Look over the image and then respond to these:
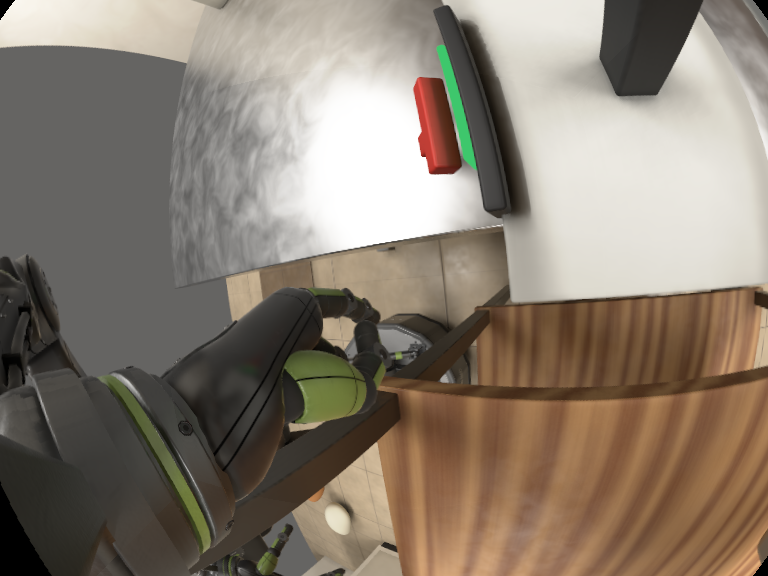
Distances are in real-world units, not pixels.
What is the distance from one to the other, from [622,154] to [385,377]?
0.270 metres

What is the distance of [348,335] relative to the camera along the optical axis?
1.455 metres

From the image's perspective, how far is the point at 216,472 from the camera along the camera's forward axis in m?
0.049

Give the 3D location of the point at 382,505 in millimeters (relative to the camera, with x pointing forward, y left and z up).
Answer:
(1533, 10, -1488)

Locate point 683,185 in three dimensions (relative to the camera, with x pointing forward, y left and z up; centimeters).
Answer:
(6.5, -12.7, 4.3)

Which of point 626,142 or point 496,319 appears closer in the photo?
point 626,142

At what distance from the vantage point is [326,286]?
1.496m

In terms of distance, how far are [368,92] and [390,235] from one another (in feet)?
0.439

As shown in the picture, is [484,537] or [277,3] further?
[277,3]

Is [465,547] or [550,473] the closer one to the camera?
[550,473]

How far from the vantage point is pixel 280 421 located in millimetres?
78

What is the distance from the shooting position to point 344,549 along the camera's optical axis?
1964 millimetres

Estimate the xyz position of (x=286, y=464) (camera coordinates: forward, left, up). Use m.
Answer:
(0.152, 0.064, -0.115)

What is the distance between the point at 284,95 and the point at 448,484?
1.533ft

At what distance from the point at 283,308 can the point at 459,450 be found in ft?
0.687

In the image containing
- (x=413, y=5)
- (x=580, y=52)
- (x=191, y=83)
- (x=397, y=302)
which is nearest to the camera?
(x=580, y=52)

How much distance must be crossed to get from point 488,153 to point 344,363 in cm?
10.4

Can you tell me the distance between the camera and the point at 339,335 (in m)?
1.491

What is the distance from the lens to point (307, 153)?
0.255 m

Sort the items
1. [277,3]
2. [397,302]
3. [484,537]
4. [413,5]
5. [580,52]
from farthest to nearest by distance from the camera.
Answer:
[397,302] → [277,3] → [484,537] → [413,5] → [580,52]

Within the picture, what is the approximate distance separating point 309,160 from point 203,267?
313 millimetres

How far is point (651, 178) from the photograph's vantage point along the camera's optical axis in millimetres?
74

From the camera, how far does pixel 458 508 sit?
22.9 cm
